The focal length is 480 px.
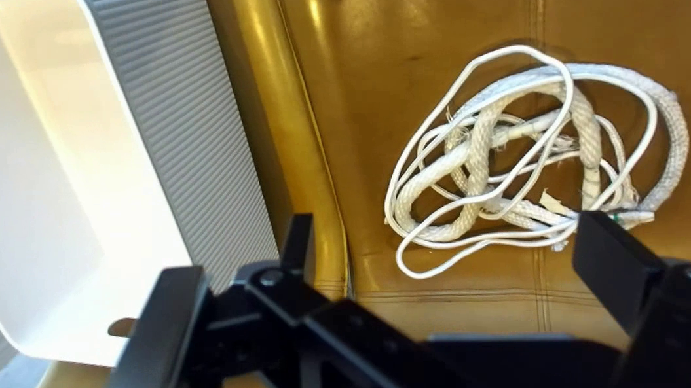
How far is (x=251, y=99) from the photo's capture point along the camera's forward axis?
1.647ft

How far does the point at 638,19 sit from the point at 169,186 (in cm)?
40.9

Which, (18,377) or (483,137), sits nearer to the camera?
(483,137)

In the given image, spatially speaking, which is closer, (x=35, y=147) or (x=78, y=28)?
(x=78, y=28)

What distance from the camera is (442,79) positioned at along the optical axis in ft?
1.493

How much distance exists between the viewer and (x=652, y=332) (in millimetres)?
87

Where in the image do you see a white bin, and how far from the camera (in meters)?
(178, 101), 0.410 meters

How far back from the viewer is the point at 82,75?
0.530 m

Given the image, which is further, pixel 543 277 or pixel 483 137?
pixel 543 277

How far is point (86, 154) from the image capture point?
591mm

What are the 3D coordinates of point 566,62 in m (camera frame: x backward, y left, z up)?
(-0.418, -0.196, 0.117)

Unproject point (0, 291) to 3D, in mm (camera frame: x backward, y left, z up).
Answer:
(-555, 386, -109)

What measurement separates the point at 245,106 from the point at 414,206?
21.2 cm

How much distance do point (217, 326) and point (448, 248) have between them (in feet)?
1.517

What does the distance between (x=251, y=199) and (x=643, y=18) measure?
0.409 m

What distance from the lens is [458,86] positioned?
454 mm

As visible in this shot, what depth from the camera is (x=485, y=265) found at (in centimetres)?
54.4

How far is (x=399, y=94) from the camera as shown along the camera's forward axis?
472 millimetres
